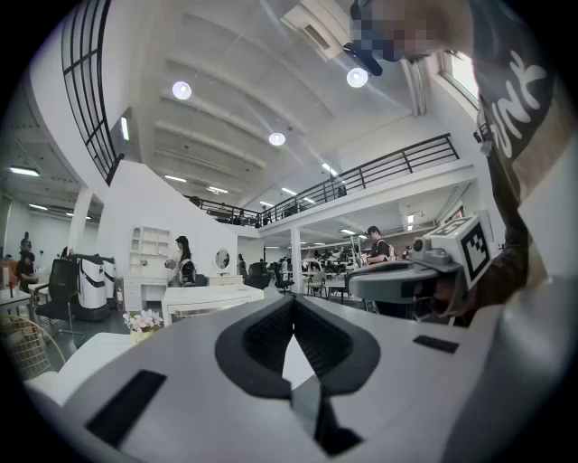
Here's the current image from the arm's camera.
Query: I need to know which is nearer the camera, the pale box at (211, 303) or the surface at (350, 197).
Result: the pale box at (211, 303)
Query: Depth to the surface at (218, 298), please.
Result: 0.47 metres
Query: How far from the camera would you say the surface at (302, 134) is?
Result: 3.92 metres
